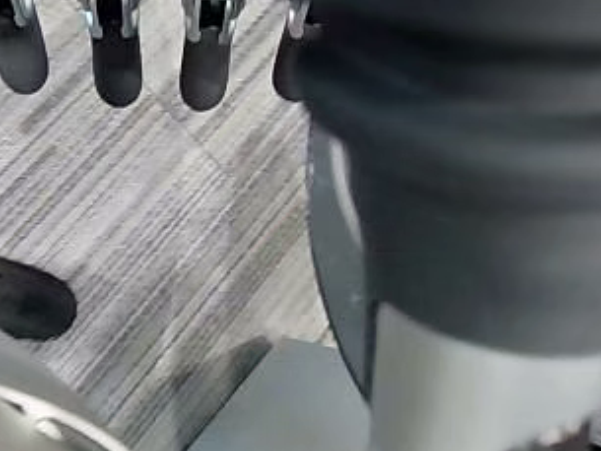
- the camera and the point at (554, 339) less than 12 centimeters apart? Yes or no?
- yes
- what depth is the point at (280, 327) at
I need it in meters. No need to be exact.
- Depth: 0.67 meters.
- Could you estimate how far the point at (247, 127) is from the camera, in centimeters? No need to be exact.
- Its depth is about 65 centimeters.
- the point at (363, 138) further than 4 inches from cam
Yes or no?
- no
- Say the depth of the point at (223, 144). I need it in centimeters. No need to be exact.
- 64 centimeters from the camera.
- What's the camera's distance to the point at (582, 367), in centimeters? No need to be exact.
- 7 centimeters.
